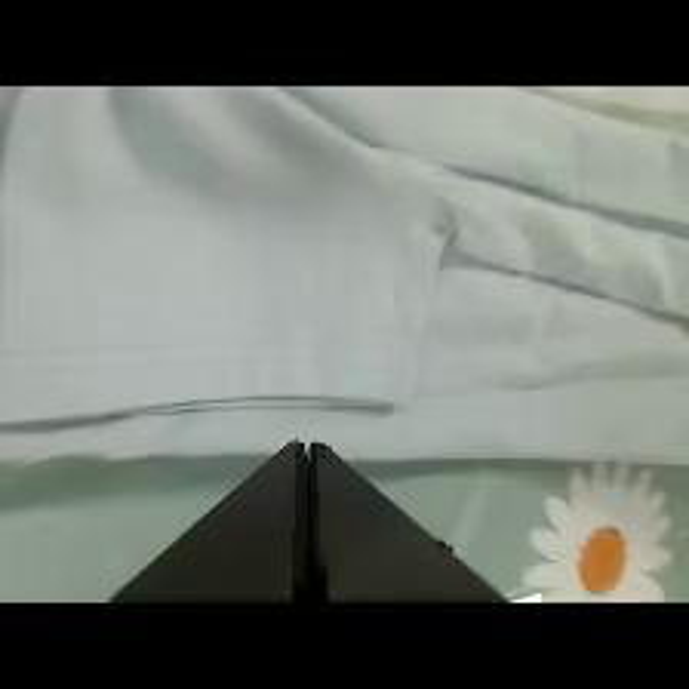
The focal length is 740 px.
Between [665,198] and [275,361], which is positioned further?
[665,198]

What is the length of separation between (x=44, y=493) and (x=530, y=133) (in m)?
0.288

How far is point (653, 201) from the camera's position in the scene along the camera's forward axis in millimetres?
427

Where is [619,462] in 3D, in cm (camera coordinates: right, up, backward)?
(16.9, -6.1, -41.9)

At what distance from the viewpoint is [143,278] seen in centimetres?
28.4

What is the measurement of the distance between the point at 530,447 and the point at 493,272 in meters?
0.094

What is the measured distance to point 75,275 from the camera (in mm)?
272

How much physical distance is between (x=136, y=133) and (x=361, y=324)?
4.89 inches

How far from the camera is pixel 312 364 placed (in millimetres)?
321

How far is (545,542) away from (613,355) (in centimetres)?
11.2

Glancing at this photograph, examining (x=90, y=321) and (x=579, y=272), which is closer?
(x=90, y=321)

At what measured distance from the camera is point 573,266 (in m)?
0.397

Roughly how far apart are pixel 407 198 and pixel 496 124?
0.226 ft

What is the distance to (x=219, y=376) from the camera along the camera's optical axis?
300mm

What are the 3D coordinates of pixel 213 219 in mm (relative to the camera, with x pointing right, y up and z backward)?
(-43, 55, -297)

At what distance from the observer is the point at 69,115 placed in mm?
270

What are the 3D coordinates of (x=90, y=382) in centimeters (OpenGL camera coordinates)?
(-8.6, -1.0, -27.5)

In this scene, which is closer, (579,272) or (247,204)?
(247,204)

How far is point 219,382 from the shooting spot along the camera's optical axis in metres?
0.300

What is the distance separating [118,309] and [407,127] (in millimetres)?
159

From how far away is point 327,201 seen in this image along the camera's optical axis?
32.3 cm
